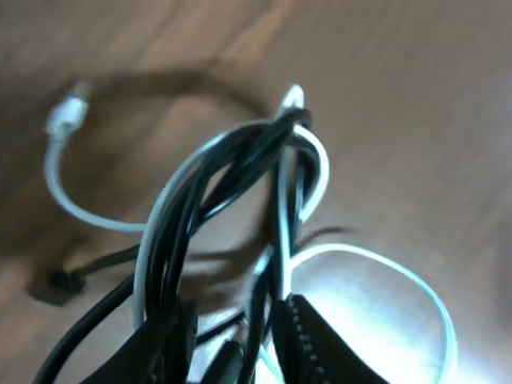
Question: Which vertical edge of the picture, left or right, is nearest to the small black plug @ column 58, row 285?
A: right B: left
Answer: B

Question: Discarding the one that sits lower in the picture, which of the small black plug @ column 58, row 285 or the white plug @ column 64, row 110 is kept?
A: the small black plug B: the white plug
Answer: B

